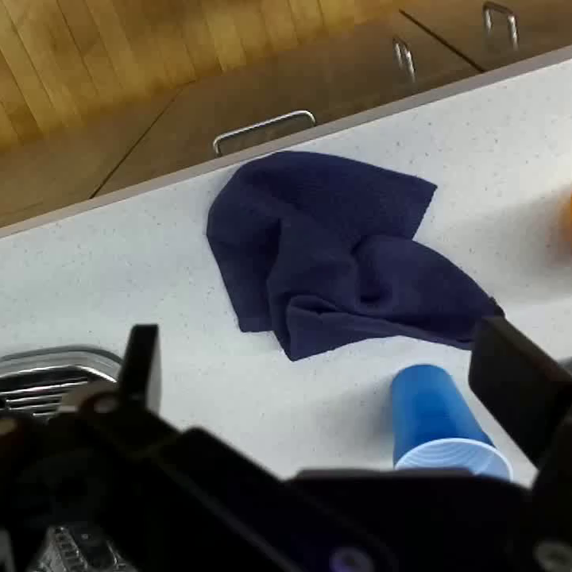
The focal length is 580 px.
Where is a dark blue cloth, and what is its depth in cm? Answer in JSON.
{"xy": [334, 283], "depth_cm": 47.8}
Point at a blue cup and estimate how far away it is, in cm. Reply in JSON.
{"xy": [443, 442], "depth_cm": 44.5}
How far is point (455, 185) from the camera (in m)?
0.464
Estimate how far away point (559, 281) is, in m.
0.489
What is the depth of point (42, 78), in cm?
118.9
